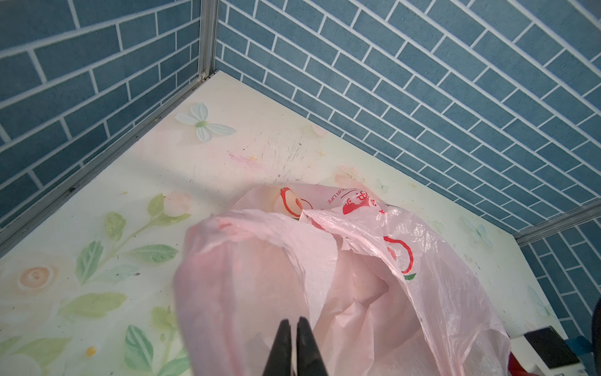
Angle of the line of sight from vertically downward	47°
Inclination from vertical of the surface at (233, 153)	90°
